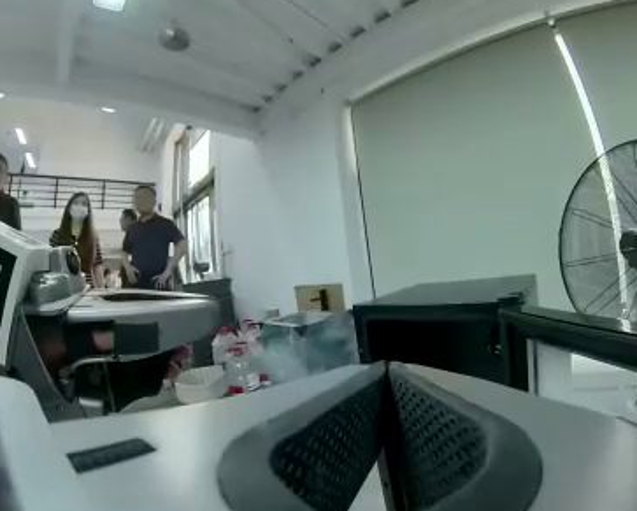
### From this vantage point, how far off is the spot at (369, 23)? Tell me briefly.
Close to 1.57 metres.

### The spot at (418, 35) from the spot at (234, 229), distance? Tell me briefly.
~2.90 metres

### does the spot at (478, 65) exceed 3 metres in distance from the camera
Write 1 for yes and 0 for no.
0

